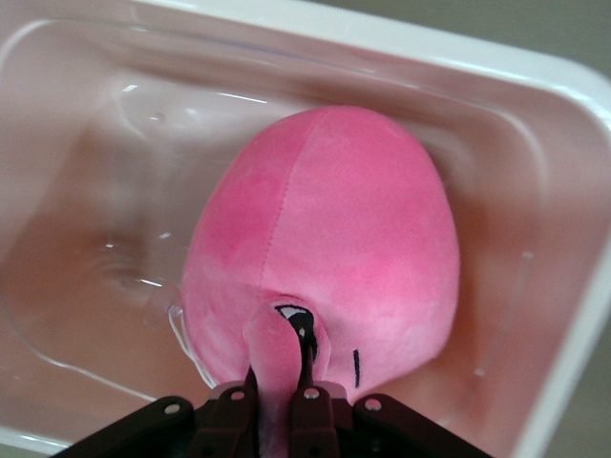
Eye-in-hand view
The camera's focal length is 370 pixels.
Q: Estimate depth: point x=558, y=262. Report lengths in millimeters. A rough figure will do.
A: 203
Q: Can you tell me which is farther away, point x=128, y=387 or the box near x=562, y=86?
A: point x=128, y=387
Q: Is point x=32, y=426 or is point x=164, y=261 the farther one from the camera?
A: point x=164, y=261
